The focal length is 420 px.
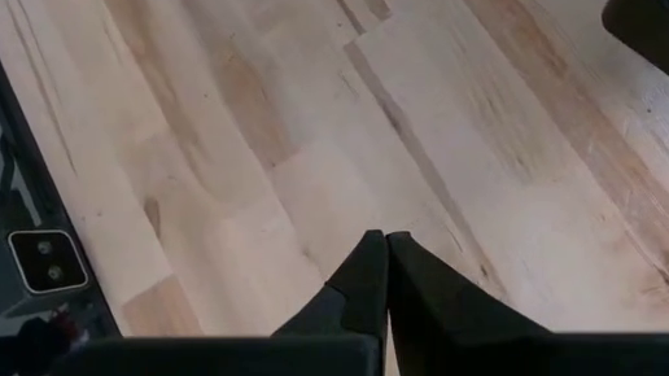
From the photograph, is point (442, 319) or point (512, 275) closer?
point (442, 319)

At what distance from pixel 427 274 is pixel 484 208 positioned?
0.649ft

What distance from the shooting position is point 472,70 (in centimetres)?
27.2

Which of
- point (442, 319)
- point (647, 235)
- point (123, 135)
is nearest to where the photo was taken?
point (442, 319)

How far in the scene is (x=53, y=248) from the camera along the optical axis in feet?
0.91

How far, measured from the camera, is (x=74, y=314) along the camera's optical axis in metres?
0.29

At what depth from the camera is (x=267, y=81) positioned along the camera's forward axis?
296mm

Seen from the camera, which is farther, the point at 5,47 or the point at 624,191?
the point at 5,47

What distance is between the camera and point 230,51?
0.30m

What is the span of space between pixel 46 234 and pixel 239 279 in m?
0.13

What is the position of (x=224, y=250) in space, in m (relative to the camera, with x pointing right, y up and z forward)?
(-0.073, -0.042, 0.287)

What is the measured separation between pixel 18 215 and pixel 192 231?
11.2 centimetres

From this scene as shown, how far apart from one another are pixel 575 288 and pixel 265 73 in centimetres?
24.3

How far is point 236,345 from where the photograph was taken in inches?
1.41

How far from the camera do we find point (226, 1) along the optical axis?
309mm

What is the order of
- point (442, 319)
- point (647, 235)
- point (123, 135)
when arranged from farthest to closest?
point (123, 135) → point (647, 235) → point (442, 319)

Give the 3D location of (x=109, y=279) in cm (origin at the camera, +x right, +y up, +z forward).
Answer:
(-15.6, -6.3, 29.8)

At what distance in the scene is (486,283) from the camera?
0.26m

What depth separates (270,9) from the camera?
0.30 m

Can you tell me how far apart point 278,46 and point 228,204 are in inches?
4.58

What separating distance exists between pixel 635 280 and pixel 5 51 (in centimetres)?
47.7

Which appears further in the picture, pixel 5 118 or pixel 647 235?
pixel 5 118

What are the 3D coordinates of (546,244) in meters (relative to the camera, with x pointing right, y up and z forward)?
(0.129, -0.034, 0.252)
